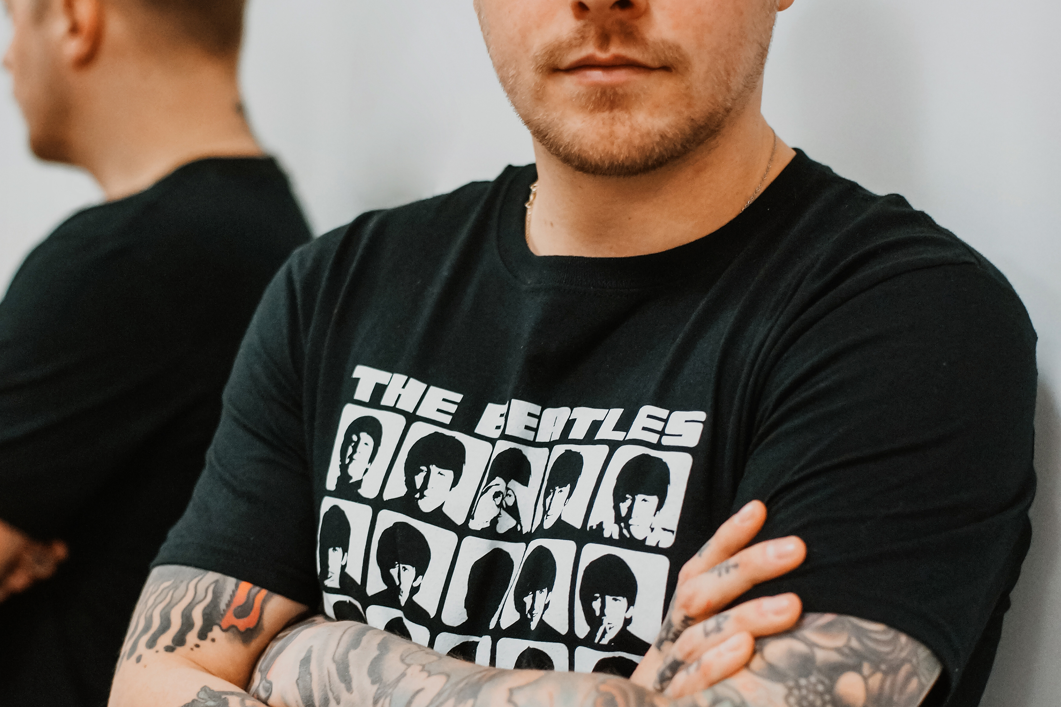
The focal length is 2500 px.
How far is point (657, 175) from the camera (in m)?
1.205
